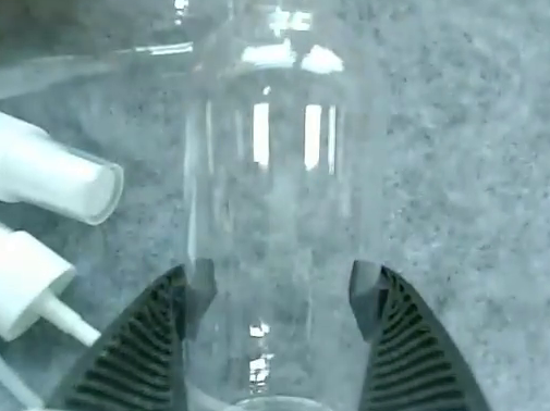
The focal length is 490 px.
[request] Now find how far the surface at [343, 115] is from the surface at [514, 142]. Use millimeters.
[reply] 55 mm or so.
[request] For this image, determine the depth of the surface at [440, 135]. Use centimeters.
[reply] 15.0 cm from the camera.
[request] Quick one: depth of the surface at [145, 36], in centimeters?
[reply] Somewhere near 15.4 cm.
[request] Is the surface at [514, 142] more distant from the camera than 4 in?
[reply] Yes
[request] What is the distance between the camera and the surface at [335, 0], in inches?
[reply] Around 6.3 in.
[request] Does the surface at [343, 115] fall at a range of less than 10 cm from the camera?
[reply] No
